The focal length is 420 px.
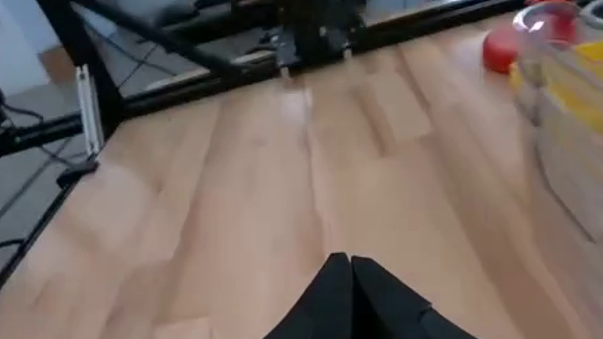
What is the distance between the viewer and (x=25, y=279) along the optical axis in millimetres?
432

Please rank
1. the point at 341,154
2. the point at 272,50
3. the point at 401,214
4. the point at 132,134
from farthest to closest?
the point at 272,50
the point at 132,134
the point at 341,154
the point at 401,214

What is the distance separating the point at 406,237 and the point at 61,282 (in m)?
0.33

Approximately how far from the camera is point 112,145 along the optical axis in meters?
0.68

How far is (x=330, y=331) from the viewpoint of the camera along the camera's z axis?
64 millimetres

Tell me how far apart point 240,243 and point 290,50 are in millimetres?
442

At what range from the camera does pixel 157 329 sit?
0.32 meters

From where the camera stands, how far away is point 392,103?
0.53m

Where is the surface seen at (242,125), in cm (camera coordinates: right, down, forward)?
(-8.2, -6.0, 60.0)

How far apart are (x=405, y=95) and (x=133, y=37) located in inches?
19.42

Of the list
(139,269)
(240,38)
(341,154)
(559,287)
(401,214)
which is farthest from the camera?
(240,38)

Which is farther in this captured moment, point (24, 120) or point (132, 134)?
point (24, 120)

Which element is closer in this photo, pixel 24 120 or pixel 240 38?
pixel 24 120

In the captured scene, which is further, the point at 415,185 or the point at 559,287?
the point at 415,185

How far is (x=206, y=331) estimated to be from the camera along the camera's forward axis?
0.999 feet

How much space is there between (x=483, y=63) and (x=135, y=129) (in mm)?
539

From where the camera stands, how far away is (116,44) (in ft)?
2.49

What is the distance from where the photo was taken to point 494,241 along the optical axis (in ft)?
0.99

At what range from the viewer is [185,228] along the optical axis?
1.398 ft

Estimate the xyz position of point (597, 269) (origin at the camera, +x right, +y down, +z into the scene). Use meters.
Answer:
(0.188, 0.063, 0.258)

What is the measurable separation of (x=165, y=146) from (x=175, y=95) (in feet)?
0.54

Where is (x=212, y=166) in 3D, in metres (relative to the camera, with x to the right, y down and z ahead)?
(-0.109, -0.003, 0.523)

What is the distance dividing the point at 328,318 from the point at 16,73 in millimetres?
4904
